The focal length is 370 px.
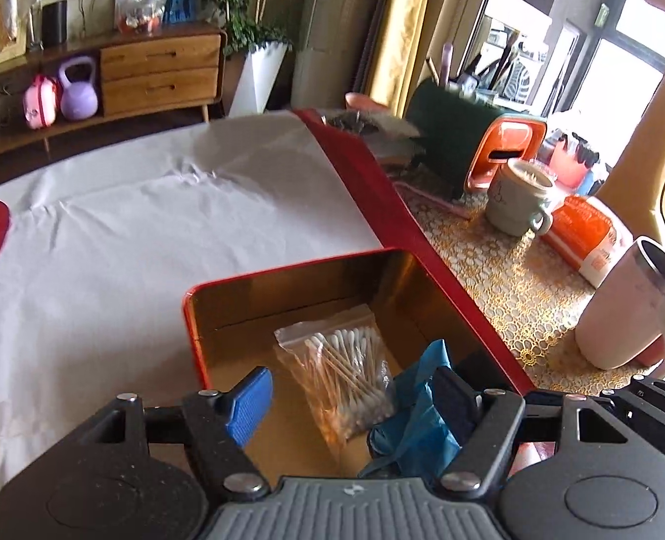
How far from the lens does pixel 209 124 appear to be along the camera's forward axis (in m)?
0.50

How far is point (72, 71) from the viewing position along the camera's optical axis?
3.418ft

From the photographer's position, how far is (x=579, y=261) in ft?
1.42

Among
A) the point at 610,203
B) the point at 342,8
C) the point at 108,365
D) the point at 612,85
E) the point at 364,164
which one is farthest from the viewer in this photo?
the point at 612,85

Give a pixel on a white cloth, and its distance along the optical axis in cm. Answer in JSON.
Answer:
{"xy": [133, 233], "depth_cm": 33.8}

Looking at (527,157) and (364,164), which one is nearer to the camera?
(364,164)

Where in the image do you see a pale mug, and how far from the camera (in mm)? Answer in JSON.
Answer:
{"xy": [517, 198], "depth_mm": 422}

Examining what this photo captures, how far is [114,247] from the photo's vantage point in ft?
1.05

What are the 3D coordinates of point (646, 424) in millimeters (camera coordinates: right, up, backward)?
(142, -69, -111)

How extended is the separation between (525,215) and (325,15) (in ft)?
4.68

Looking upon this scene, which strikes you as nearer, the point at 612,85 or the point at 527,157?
the point at 527,157

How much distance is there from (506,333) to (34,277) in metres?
0.47

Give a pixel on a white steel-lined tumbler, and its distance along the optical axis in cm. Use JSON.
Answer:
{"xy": [633, 301], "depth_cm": 26.3}

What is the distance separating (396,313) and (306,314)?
79 millimetres

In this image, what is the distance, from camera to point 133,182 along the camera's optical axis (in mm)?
395

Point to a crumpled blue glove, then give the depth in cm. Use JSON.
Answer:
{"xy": [415, 430], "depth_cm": 18.8}

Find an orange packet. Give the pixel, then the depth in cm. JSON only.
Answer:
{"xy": [588, 238], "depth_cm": 42.3}

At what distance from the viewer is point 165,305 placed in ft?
0.94

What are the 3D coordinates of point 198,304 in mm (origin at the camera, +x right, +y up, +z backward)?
(-89, -23, -236)

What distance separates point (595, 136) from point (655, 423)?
2.85m

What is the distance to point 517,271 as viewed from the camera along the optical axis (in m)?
0.41

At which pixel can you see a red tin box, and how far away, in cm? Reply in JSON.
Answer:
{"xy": [193, 316], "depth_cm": 22.9}

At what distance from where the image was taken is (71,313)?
258mm
